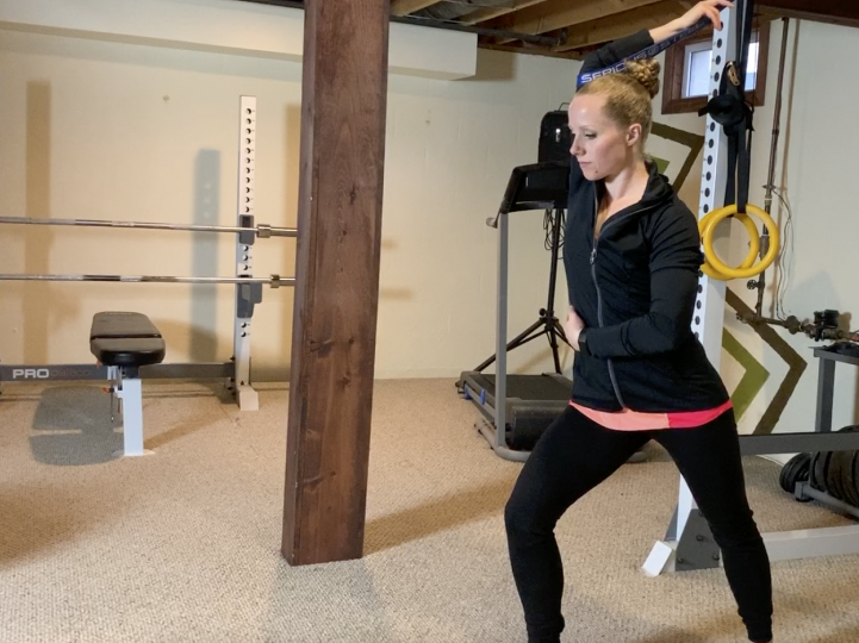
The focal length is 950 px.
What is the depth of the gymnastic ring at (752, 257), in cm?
266.0
